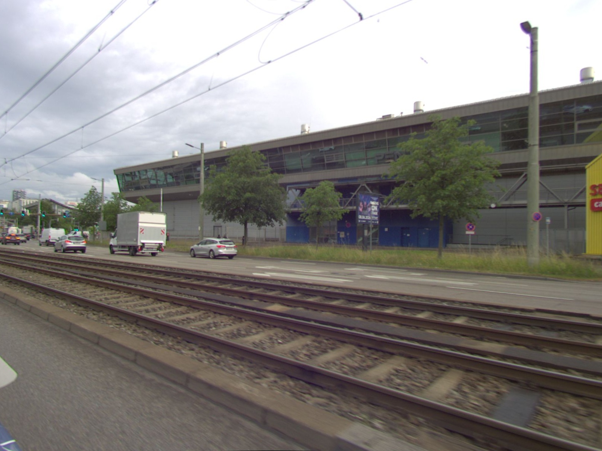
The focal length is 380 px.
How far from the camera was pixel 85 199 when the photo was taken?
67806 mm

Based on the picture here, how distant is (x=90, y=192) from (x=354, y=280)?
6848 cm

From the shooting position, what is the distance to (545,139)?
3812cm

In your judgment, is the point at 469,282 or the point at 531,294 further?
the point at 469,282

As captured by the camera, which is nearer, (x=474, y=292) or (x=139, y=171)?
(x=474, y=292)

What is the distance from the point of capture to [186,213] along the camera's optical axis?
2986 inches

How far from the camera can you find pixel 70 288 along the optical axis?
33.6 feet

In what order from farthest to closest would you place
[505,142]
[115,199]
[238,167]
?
[115,199], [505,142], [238,167]

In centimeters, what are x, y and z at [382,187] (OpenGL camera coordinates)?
(1016, 464, -4820)

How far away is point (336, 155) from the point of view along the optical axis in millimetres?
50913

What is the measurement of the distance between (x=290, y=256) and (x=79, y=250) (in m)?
17.0

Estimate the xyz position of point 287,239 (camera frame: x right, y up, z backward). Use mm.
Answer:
(-2093, -2039, -56533)

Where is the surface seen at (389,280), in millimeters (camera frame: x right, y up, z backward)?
(3128, -1934, -13716)

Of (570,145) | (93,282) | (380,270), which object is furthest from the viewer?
(570,145)

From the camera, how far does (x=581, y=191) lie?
40.0 metres

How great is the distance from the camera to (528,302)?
8861 millimetres

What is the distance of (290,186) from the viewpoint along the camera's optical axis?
5673cm

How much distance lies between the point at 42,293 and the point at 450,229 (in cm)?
4366

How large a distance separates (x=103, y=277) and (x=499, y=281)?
1482cm

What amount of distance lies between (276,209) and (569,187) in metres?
30.2

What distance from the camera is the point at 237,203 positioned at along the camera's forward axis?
33384 mm

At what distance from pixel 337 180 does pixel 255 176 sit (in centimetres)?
1736

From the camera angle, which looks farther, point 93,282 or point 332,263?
point 332,263
